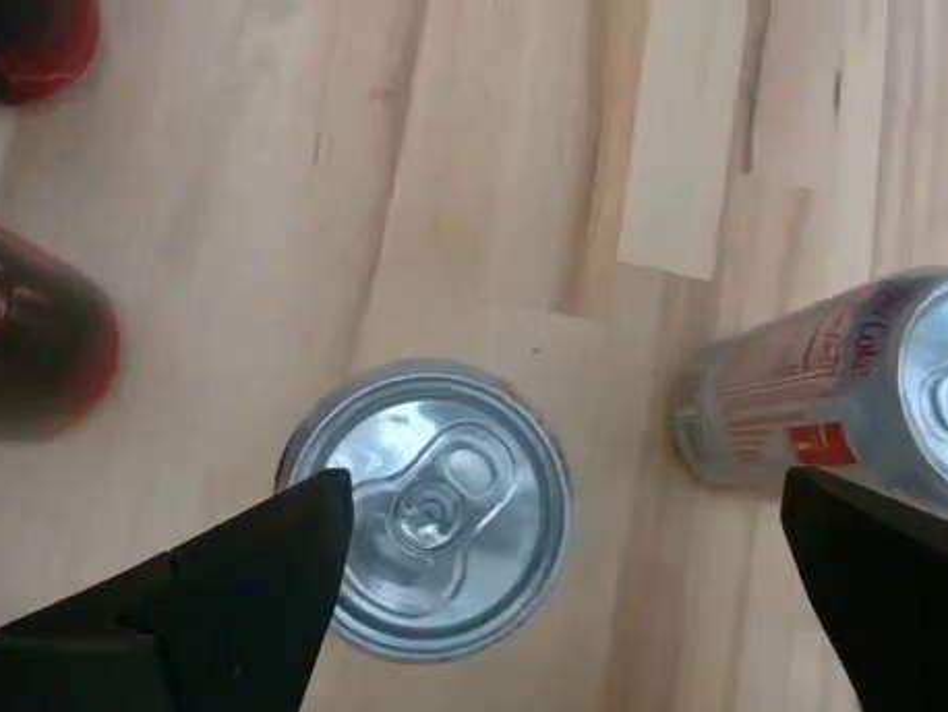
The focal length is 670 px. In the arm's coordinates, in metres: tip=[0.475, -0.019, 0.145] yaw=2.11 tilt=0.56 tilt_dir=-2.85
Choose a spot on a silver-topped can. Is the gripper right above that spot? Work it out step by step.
Silver-topped can: at (423, 514)
Where the gripper would land: (547, 492)
Gap right in the picture ≈ -0.024 m
Gap up in the picture ≈ -0.004 m
Picture right, in the arm's axes = (cos(yaw), sin(yaw)) = (cos(2.11), sin(2.11)) = (-0.513, 0.858)
Picture up, in the arm's axes = (-sin(yaw), cos(yaw)) = (-0.858, -0.513)
Move = gap right · picture right + gap up · picture up = -0.024 · (-0.513, 0.858) + (-0.004) · (-0.858, -0.513) = (0.016, -0.019) m
Goal = tip + move = (0.475, -0.019) + (0.016, -0.019) = (0.491, -0.038) m
Distance to move = √(0.016² + (-0.019)²) = 0.025 m
Lined up (within 0.02 m)? 0.025 ≥ 0.02, so no
